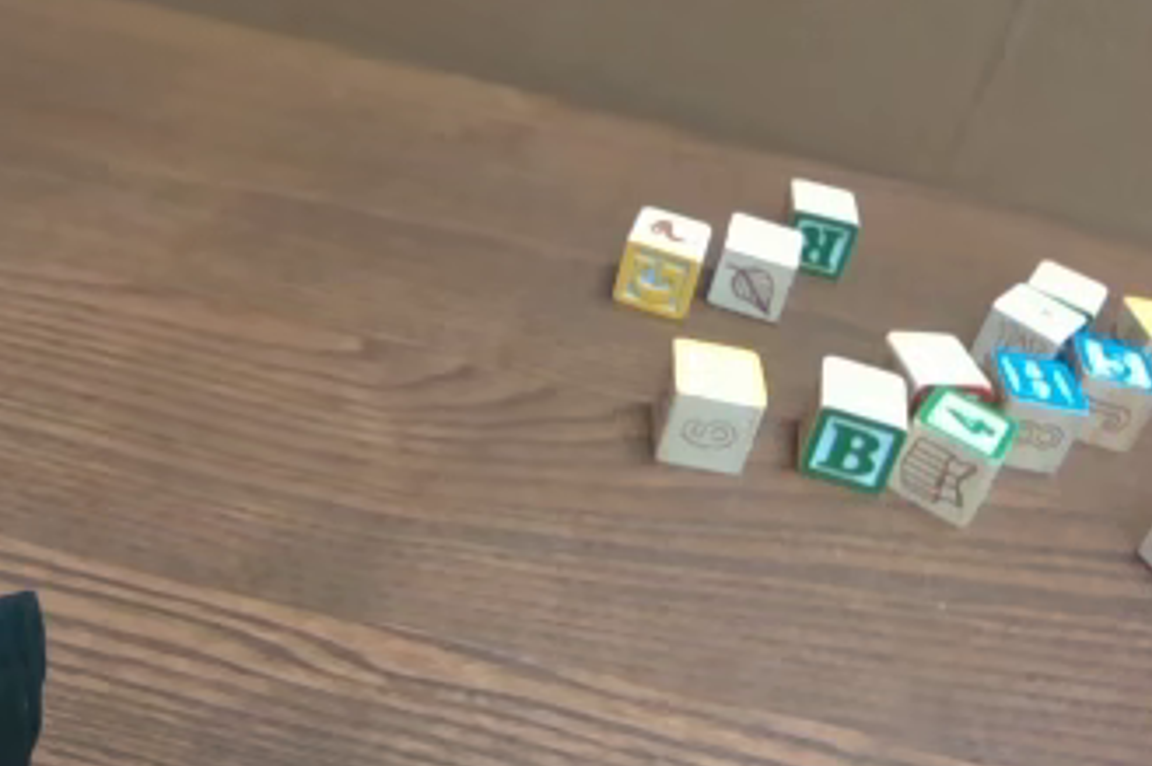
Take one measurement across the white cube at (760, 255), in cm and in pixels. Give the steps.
Physical size ≈ 3.9 cm
Endpoints: (742, 314), (770, 224)
Apparent size = sqrt((770 - 742)^2 + (314 - 224)^2) = 94 px
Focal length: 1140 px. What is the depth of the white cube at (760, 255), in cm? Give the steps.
Depth = focal length * physical size / apparent size = 1140 * 3.9 / 94 = 47.3 cm
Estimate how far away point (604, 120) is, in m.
0.612
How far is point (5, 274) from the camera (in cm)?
39.5
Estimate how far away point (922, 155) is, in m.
0.629
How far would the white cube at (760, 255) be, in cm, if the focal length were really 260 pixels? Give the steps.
Depth = focal length * physical size / apparent size = 260 * 3.9 / 94 = 10.8 cm
